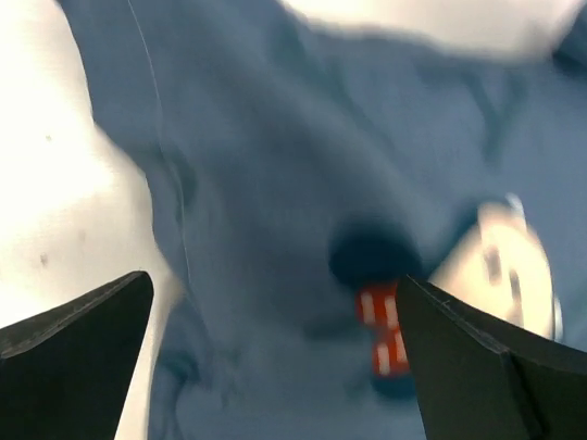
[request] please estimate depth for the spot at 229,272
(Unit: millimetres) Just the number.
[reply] 285
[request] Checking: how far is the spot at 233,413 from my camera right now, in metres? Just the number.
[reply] 0.291
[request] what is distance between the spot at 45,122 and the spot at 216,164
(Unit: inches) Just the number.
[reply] 5.0
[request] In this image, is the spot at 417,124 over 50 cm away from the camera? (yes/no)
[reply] no
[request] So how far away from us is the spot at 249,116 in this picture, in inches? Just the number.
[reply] 11.2
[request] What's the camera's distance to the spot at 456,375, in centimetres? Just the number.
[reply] 9.9
